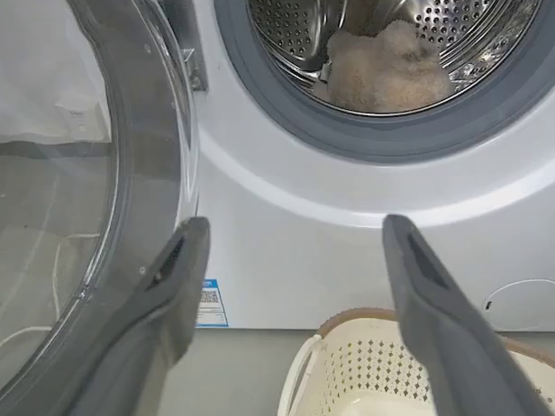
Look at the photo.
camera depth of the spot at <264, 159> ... 49cm
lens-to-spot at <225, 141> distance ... 48cm
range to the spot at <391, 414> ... 57cm
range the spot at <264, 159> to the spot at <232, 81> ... 10cm
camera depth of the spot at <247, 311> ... 64cm
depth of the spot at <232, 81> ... 44cm
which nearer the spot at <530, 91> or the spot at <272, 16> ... the spot at <530, 91>
